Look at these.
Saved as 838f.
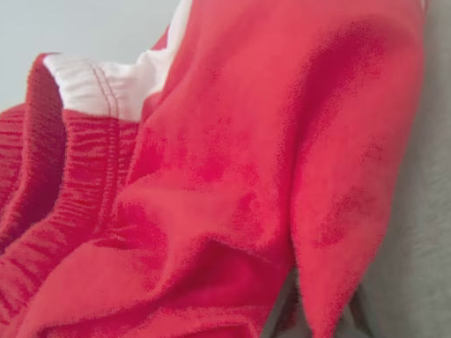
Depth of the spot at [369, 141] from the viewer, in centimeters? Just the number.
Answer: 9.7
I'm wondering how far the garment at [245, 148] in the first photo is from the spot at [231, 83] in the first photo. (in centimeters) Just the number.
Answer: 1.7
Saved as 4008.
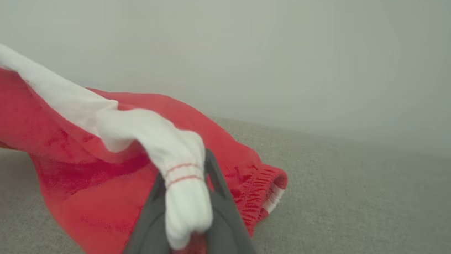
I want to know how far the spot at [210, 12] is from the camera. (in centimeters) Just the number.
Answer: 40.2
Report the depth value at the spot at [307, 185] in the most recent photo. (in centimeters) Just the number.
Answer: 27.0
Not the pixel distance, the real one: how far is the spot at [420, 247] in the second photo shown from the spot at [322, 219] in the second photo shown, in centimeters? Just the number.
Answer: 7.1
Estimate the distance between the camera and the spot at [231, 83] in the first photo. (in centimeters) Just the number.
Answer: 11.7
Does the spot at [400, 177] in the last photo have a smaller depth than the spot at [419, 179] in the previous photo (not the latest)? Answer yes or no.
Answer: No.
